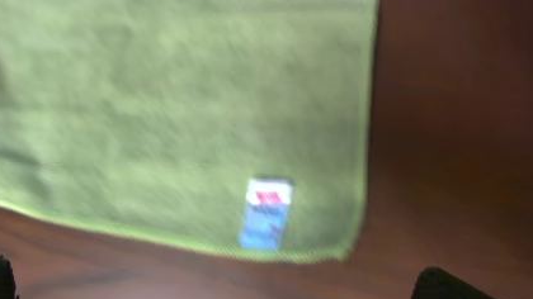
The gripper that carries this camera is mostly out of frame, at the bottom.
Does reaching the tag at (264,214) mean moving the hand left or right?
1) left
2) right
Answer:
2)
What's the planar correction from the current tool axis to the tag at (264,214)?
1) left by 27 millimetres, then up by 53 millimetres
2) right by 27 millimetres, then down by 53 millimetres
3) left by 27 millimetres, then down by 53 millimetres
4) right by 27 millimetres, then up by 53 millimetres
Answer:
2)
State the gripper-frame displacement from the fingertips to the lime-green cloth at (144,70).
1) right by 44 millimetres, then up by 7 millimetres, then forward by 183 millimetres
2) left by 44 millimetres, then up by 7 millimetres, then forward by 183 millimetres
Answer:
2)
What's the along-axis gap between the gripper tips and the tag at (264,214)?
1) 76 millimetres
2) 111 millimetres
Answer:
2)
